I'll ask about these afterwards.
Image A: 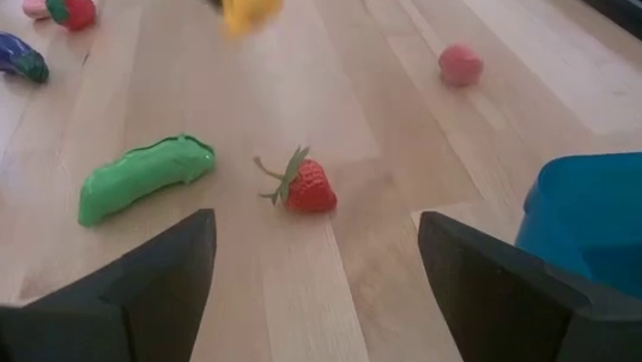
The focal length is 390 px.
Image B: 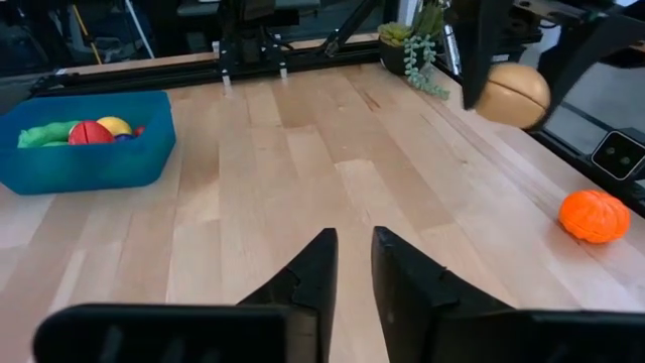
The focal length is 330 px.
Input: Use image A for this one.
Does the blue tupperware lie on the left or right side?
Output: right
